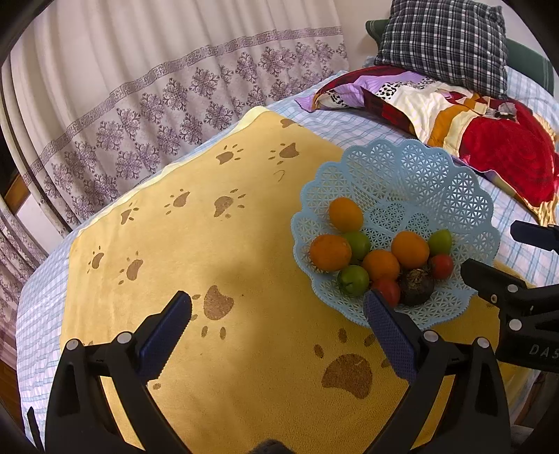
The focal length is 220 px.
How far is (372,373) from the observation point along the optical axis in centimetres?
13.5

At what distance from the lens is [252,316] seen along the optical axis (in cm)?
20.7

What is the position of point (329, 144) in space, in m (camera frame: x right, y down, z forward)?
(0.092, -0.154, 0.353)

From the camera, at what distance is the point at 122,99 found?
1.590 feet

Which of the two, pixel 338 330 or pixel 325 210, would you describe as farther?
pixel 325 210

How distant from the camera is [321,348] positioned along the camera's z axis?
167 millimetres

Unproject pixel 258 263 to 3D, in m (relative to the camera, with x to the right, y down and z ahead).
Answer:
(-0.022, 0.037, 0.247)

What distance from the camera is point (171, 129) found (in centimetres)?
69.6

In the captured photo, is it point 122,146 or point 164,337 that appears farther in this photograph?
point 122,146

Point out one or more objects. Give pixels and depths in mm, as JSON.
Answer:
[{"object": "yellow paw-print towel", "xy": [196, 244], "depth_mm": 295}, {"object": "blue lattice basket", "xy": [402, 175], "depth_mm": 228}]

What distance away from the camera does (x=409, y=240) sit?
0.178m

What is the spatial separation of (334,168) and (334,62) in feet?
3.312

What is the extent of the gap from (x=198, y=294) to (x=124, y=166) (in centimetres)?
77.4

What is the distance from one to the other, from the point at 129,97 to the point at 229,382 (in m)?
0.832

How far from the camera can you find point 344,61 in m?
0.802

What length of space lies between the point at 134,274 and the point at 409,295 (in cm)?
37.0

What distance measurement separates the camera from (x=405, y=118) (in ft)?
0.973
